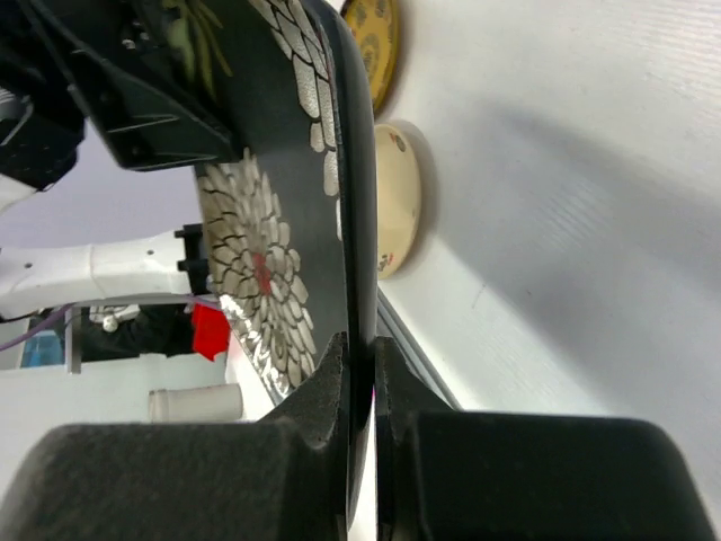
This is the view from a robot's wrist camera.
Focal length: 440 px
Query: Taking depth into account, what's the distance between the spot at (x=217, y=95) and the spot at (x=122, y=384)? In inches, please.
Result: Approximately 87.4 inches
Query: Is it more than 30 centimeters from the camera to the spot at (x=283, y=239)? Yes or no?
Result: No
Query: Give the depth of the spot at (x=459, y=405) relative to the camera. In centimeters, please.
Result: Approximately 35.3 centimeters
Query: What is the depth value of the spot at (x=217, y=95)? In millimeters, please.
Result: Approximately 216 millimeters
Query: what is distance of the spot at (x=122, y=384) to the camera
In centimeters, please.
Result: Approximately 206.3 centimeters
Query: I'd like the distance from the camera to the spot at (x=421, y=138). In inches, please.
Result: Approximately 15.4 inches
